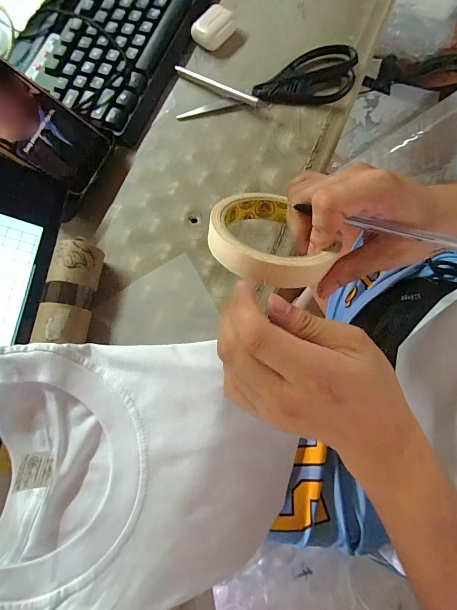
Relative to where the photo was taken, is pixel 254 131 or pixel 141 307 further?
pixel 254 131

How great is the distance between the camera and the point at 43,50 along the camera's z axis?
394 mm

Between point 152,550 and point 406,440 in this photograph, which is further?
point 152,550

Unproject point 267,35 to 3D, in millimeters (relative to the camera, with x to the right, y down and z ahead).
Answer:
(45, -318, 382)

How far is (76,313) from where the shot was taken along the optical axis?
286 mm

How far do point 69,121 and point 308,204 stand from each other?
265mm

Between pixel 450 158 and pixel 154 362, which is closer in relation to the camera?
pixel 154 362

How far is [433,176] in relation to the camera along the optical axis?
113.1cm

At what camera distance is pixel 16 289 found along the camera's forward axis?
0.28 meters

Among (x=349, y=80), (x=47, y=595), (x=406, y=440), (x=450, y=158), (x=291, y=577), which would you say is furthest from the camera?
(x=450, y=158)

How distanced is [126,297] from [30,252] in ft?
0.30

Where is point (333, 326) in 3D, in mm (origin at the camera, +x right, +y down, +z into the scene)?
(63, 12, 205)

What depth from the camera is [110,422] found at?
0.27 m

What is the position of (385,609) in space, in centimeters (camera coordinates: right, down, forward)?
(21.8, 42.2, 48.8)

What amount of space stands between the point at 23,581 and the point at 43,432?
10.0cm

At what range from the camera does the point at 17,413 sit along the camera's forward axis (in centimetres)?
25.5

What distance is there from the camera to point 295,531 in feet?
1.42

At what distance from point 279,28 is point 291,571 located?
2.357ft

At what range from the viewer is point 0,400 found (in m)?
0.25

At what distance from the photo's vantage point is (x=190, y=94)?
0.37 metres

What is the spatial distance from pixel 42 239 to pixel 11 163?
76 millimetres

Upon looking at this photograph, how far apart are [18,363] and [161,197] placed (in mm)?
203

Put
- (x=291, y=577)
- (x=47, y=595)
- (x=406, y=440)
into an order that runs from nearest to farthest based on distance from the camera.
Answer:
(x=406, y=440) < (x=47, y=595) < (x=291, y=577)
